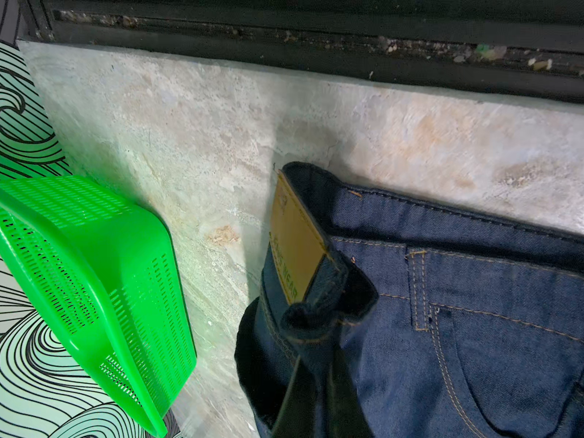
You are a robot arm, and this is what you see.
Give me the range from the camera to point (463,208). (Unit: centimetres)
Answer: Approx. 13.0 centimetres
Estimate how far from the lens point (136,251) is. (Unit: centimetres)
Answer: Approx. 28.2 centimetres
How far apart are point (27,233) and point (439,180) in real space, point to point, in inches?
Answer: Approx. 20.3 inches
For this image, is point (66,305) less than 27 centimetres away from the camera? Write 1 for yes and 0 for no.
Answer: 0
